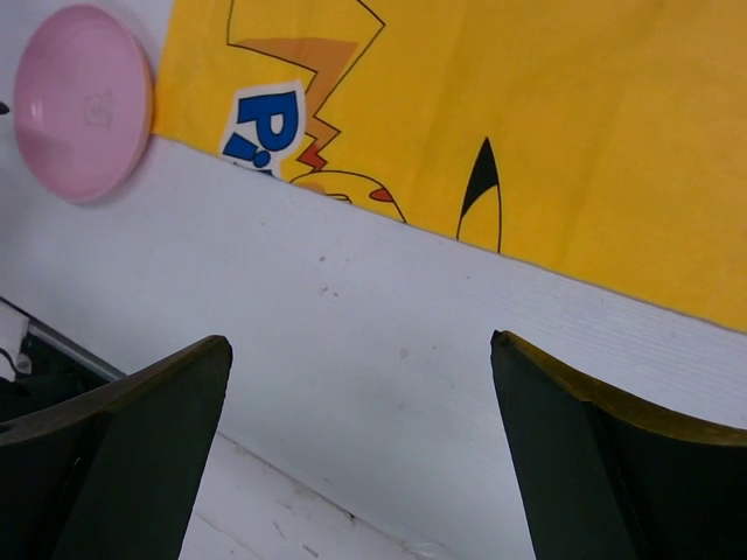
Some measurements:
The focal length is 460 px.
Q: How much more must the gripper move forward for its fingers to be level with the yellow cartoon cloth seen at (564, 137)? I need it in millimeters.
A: Approximately 206 mm.
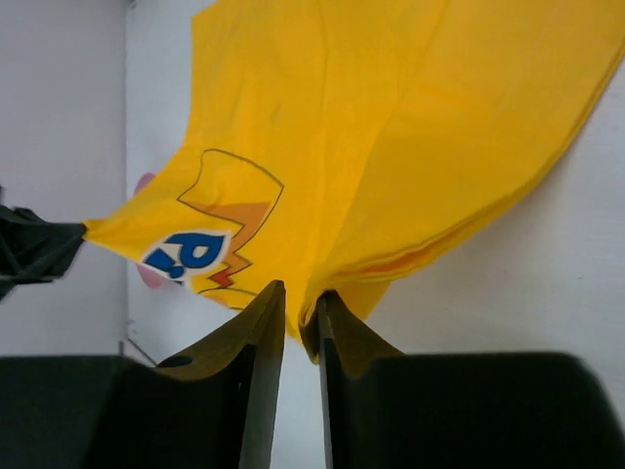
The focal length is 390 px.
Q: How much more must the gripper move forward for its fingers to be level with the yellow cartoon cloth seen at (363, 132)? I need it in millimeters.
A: Approximately 193 mm.
